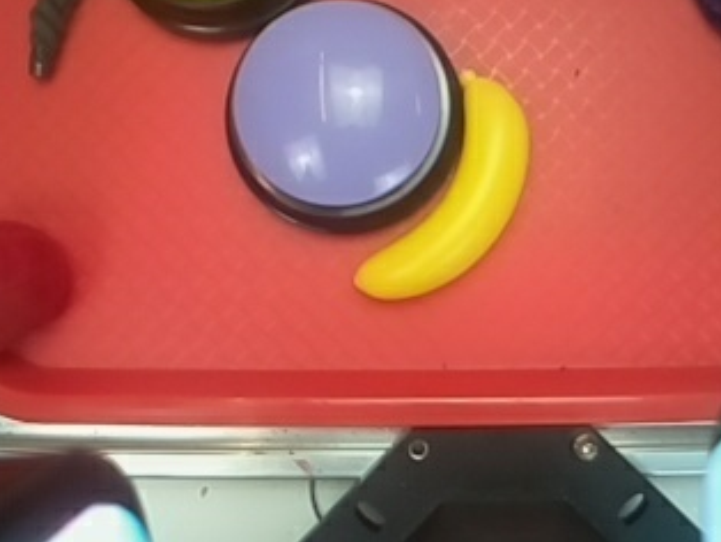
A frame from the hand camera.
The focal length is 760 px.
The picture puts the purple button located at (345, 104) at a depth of 25.5 cm.
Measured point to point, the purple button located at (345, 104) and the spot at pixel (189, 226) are 8.2 cm apart.
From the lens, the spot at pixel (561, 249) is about 28.2 cm away.
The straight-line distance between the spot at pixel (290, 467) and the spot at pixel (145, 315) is 7.9 cm.
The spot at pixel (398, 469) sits 26.6 cm from the camera.
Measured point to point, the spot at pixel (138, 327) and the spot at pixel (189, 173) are 6.1 cm apart.
